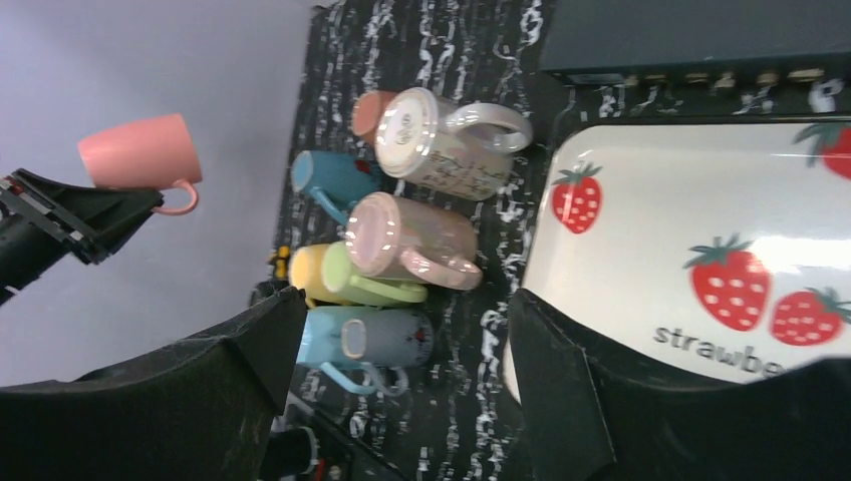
If the pink mug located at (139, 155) were turned to face the handle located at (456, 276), would it be facing to the right or left in the photo?
right
In standard pixel coordinates, does the handle have a larger x-coordinate than the pink mug?
yes
Calling sorted(objects, key=lambda o: o.y) on pixel coordinates with y pointing down, which is last, the pink mug or the handle?
the handle
